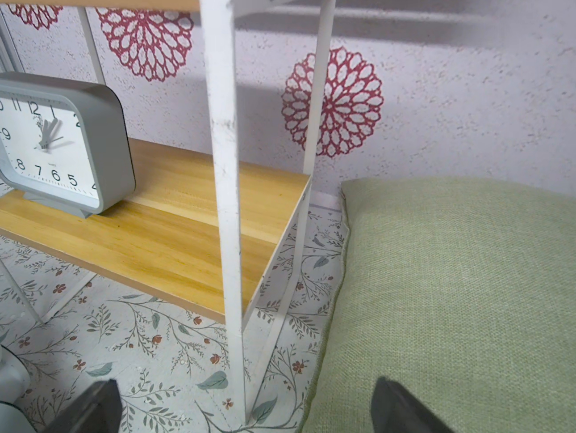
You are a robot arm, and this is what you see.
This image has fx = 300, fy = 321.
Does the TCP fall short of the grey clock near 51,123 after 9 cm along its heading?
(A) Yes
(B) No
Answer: A
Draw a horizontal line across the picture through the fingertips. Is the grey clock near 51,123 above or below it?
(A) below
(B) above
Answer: B
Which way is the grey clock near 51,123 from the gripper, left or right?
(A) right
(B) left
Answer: B
